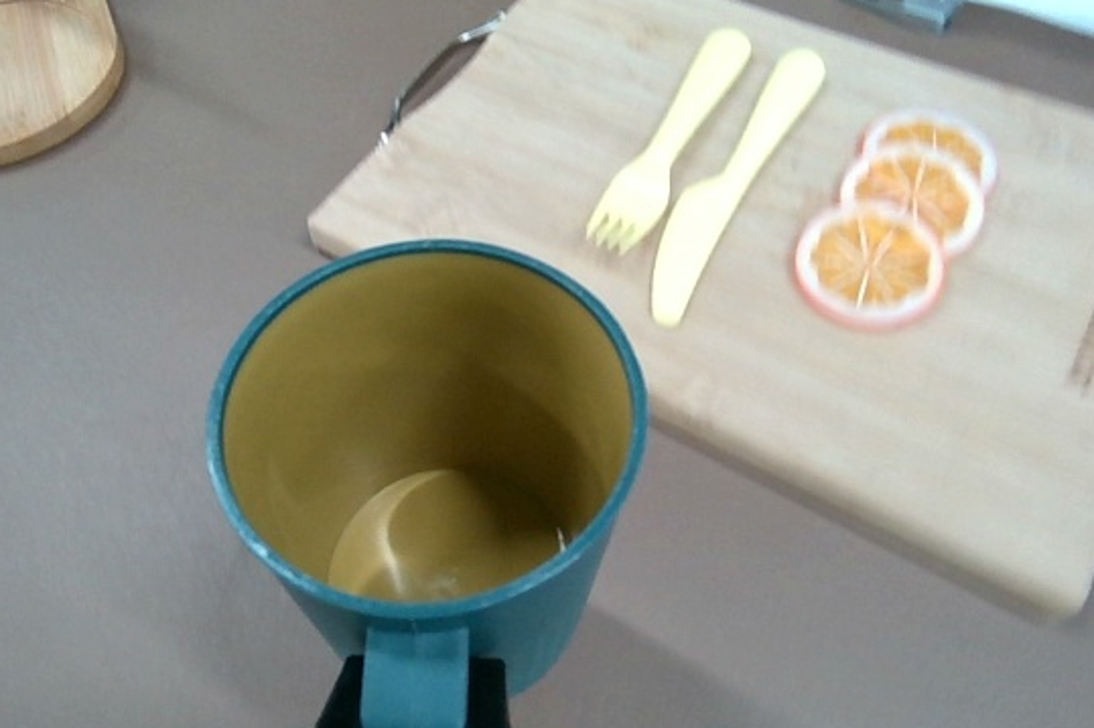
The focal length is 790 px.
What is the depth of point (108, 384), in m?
0.336
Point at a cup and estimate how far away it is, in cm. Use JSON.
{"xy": [427, 451], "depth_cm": 20.8}
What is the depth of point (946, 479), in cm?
28.1
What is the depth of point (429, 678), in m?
0.127
